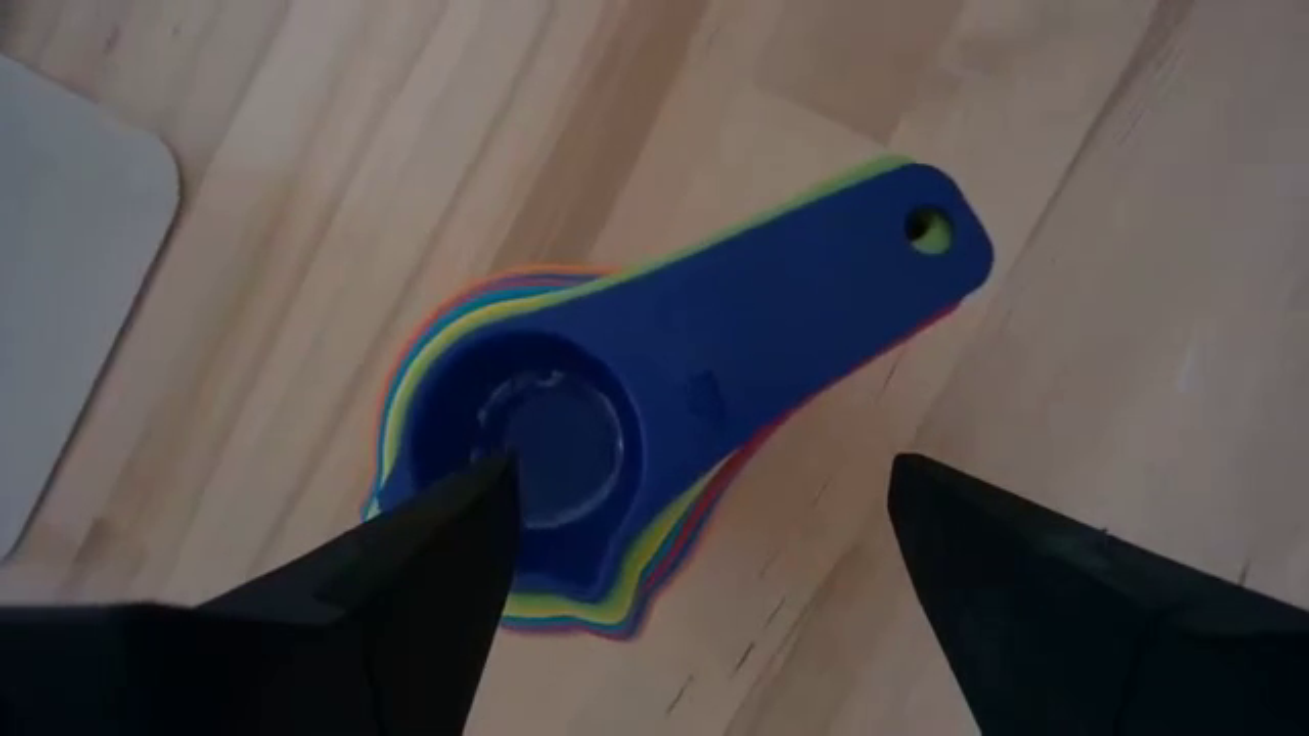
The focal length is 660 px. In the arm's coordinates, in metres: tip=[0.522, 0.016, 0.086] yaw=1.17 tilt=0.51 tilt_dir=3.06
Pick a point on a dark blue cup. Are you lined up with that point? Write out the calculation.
Dark blue cup: pixel (706, 358)
Spot straight below the gripper: (730, 485)
Error right in the picture ≈ -0.003 m
Error up in the picture ≈ 0.024 m
Picture right, in the arm's axes = (cos(yaw), sin(yaw)) = (cos(1.17), sin(1.17)) = (0.390, 0.921)
Picture up, in the arm's axes = (-sin(yaw), cos(yaw)) = (-0.921, 0.390)
Move = error right × picture right + error up × picture up = -0.003 × (0.390, 0.921) + 0.024 × (-0.921, 0.390) = (-0.023, 0.007) m
Target = tip + move = (0.522, 0.016) + (-0.023, 0.007) = (0.499, 0.023) m
Distance to move = √((-0.023)² + 0.007²) = 0.024 m
Lined up (within 0.02 m)? 0.024 ≥ 0.02, so no
